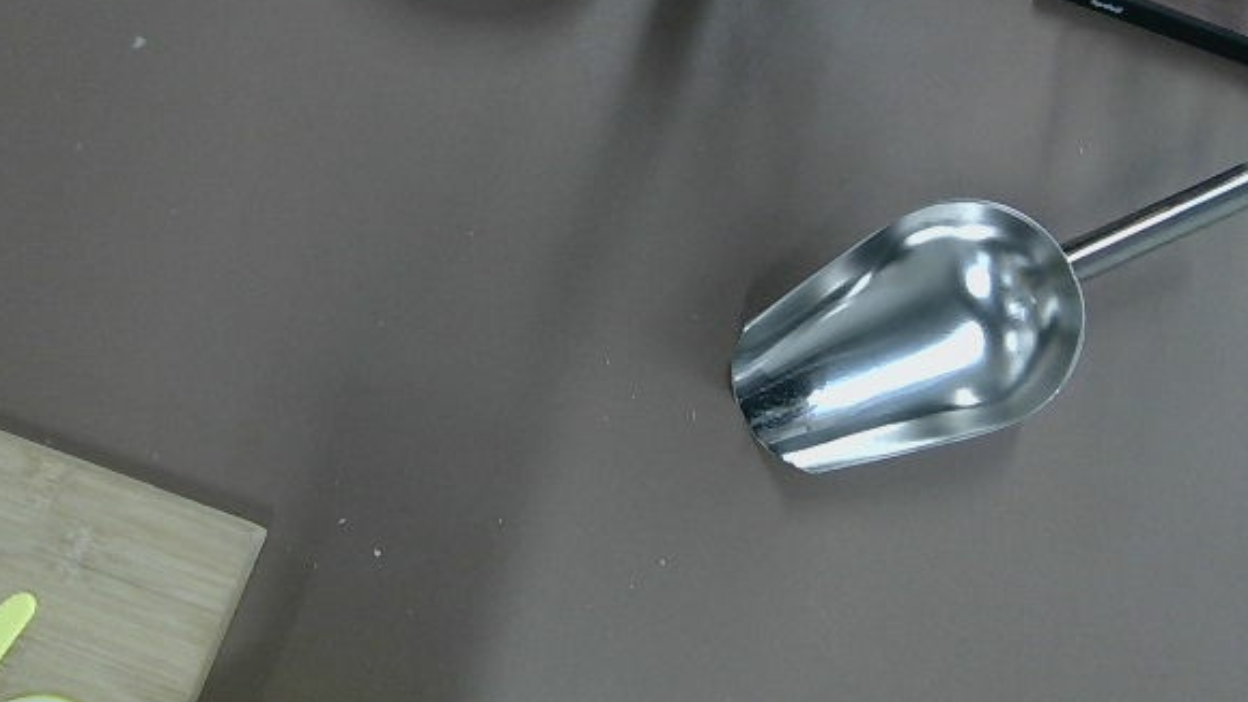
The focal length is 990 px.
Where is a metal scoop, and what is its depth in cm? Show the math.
Pixel: (934, 334)
Opposite edges: (972, 201), (1041, 407)
Size in pixels = √((1041 - 972)² + (407 - 201)²) = 217 px
Physical size ≈ 9.0 cm
Distance = focal length × physical size / size in pixels = 990 × 9.0 / 217 = 41.1 cm
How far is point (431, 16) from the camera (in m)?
0.46
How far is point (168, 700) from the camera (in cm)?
37.4
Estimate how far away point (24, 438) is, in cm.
40.2
